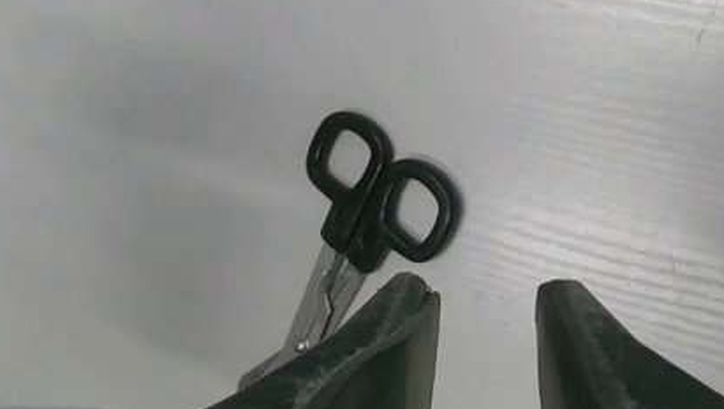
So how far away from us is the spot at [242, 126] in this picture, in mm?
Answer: ~305 millimeters
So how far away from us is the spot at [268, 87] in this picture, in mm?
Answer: ~294 millimeters
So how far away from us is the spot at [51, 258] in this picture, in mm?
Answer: ~389 millimeters
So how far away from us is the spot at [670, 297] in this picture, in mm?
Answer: ~214 millimeters
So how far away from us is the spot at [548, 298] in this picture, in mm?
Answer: ~126 millimeters
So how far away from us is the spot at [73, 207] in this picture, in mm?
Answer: ~374 millimeters
